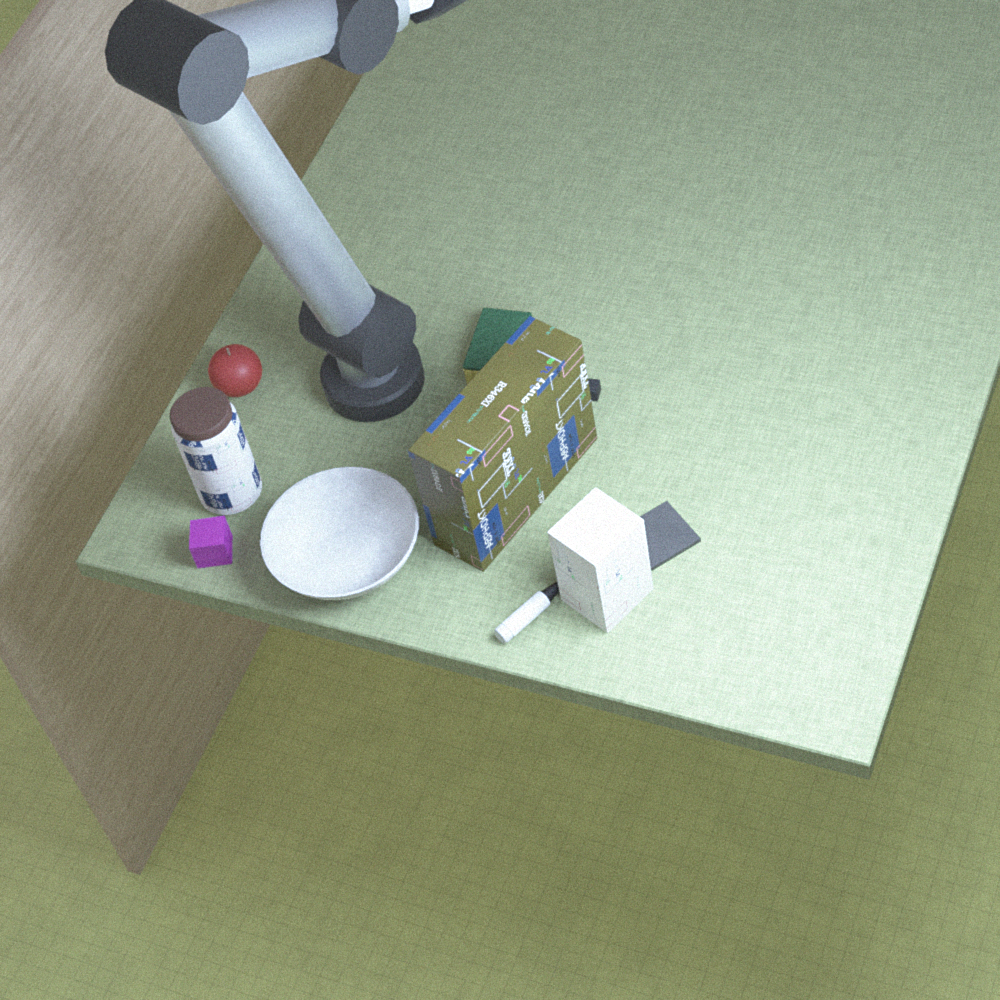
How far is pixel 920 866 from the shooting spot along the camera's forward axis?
2.900 m

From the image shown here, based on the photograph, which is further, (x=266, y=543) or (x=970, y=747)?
(x=970, y=747)

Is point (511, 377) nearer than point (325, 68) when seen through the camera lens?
Yes

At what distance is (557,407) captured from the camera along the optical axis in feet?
7.355

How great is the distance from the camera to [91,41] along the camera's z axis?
2476 mm

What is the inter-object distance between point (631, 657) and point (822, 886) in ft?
2.854

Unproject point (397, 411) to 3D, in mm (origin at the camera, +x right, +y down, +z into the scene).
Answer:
(-116, -100, 2404)

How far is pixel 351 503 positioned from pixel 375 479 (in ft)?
0.135

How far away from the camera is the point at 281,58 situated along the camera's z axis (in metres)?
2.043

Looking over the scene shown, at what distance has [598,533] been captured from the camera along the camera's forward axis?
2.123m

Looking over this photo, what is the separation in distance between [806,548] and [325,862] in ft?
3.575

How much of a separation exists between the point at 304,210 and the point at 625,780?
1198 mm

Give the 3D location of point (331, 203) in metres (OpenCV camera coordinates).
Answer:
(-0.208, -0.366, 2.635)

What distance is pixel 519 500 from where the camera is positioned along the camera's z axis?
7.419 feet

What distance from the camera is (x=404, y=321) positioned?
7.692 feet

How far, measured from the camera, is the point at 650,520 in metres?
2.268

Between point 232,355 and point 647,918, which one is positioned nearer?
point 232,355
